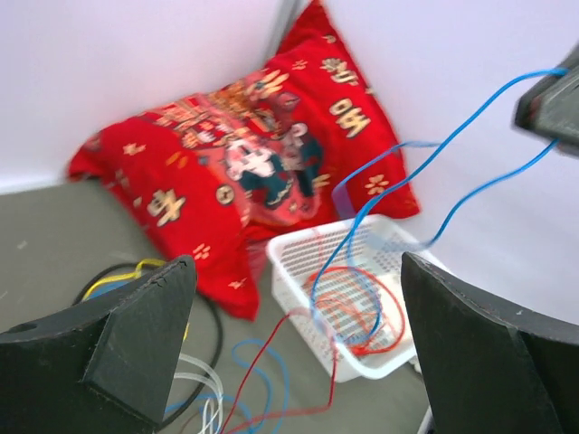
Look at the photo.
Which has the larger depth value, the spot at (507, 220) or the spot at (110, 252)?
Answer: spot at (507, 220)
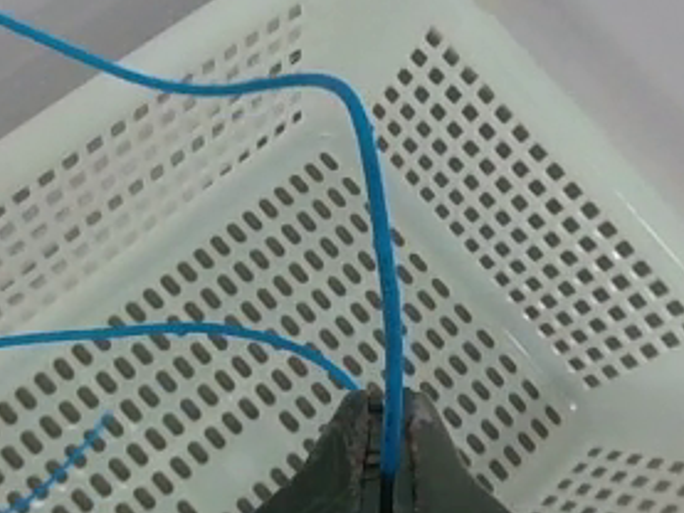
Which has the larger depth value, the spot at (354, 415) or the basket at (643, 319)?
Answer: basket at (643, 319)
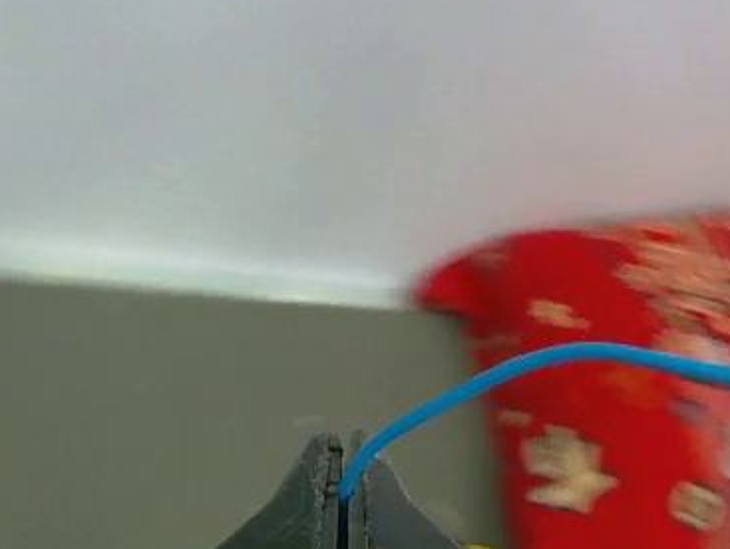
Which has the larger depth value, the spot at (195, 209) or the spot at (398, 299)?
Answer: spot at (398, 299)
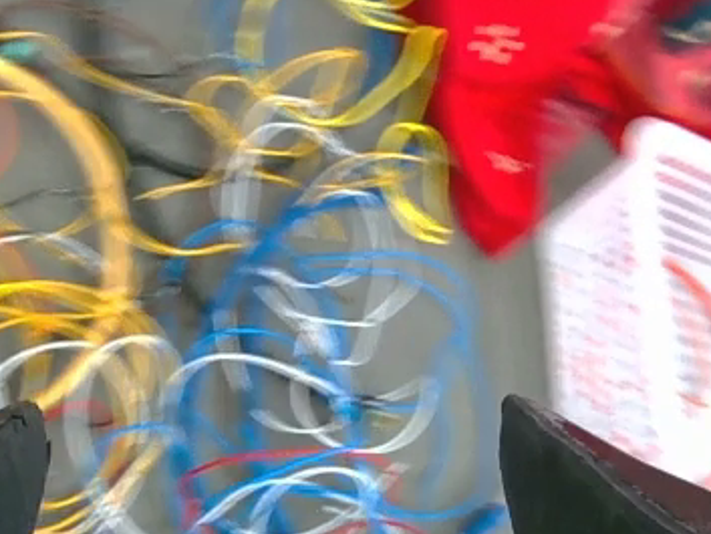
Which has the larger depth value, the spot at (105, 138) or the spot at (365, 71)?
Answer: spot at (365, 71)
